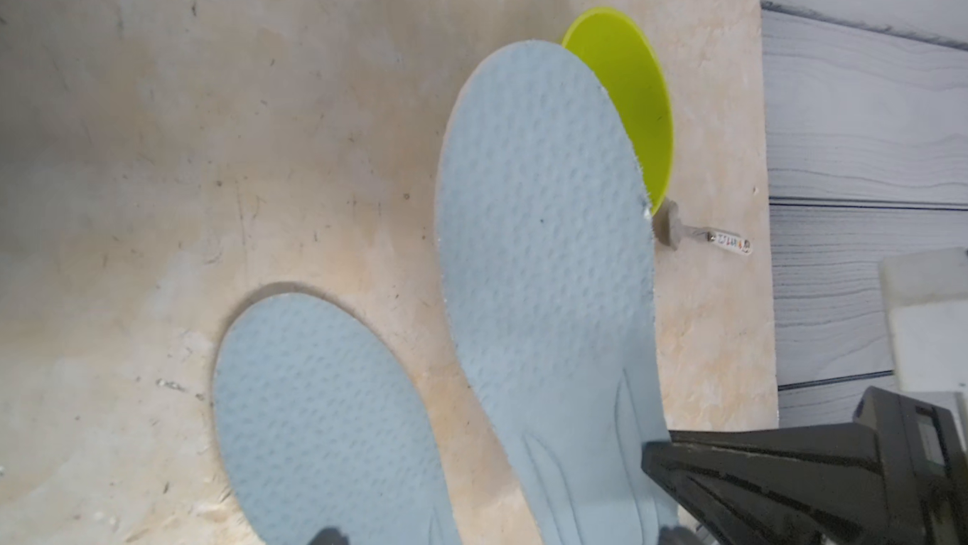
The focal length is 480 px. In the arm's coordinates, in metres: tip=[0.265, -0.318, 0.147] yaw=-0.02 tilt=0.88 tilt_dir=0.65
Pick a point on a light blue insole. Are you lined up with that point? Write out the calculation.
Light blue insole: pixel (320, 416)
Spot straight below the gripper: (266, 411)
Error right in the picture: about 0.021 m
Error up in the picture: about -0.006 m
Picture right, in the arm's axes = (cos(yaw), sin(yaw)) = (cos(-0.02), sin(-0.02)) = (1.000, -0.020)
Picture up, in the arm's axes = (-sin(yaw), cos(yaw)) = (0.020, 1.000)
Move = error right * picture right + error up * picture up = 0.021 * (1.000, -0.020) + (-0.006) * (0.020, 1.000) = (0.021, -0.006) m
Goal = tip + move = (0.265, -0.318) + (0.021, -0.006) = (0.286, -0.324) m
Distance to move = sqrt(0.021^2 + (-0.006)^2) = 0.022 m
Lined up (within 0.02 m)? 0.022 >= 0.02, so no
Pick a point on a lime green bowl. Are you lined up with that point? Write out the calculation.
Lime green bowl: pixel (604, 37)
Spot straight below the gripper: (266, 411)
Error right in the picture: about 0.170 m
Error up in the picture: about 0.179 m
Picture right, in the arm's axes = (cos(yaw), sin(yaw)) = (cos(-0.02), sin(-0.02)) = (1.000, -0.020)
Picture up, in the arm's axes = (-sin(yaw), cos(yaw)) = (0.020, 1.000)
Move = error right * picture right + error up * picture up = 0.170 * (1.000, -0.020) + 0.179 * (0.020, 1.000) = (0.174, 0.176) m
Goal = tip + move = (0.265, -0.318) + (0.174, 0.176) = (0.439, -0.142) m
Distance to move = sqrt(0.174^2 + 0.176^2) = 0.247 m
Lined up (within 0.02 m)? 0.247 >= 0.02, so no
